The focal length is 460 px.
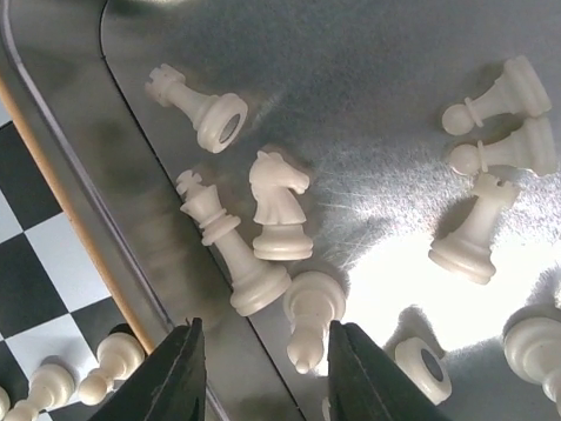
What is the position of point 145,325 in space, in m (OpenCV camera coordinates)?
(-0.031, 0.026, 0.103)

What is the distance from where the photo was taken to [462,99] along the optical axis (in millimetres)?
127

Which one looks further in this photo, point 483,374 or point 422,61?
point 483,374

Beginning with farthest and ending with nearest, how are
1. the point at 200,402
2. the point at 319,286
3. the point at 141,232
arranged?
1. the point at 319,286
2. the point at 141,232
3. the point at 200,402

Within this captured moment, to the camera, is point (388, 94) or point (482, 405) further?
point (482, 405)

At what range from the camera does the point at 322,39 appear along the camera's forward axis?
12.8 cm

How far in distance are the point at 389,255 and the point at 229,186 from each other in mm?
53

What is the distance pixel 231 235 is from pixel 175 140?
0.114 feet

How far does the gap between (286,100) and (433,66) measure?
0.136 feet

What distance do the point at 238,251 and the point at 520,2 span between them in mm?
100

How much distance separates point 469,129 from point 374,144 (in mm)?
25

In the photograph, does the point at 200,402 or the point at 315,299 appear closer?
the point at 200,402

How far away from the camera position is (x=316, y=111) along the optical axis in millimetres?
133

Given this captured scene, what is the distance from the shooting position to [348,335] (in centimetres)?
8.3

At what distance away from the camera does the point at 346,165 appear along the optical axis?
137 millimetres

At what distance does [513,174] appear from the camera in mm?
128

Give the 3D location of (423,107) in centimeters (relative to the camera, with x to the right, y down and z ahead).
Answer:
(4.0, -2.9, 12.9)

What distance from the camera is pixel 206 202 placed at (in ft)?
0.45

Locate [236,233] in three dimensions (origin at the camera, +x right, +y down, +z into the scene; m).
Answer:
(-0.013, 0.007, 0.139)

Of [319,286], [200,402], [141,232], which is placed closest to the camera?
[200,402]

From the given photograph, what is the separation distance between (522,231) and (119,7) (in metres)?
0.14

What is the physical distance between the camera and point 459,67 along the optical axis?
0.12m

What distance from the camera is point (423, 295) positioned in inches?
5.67
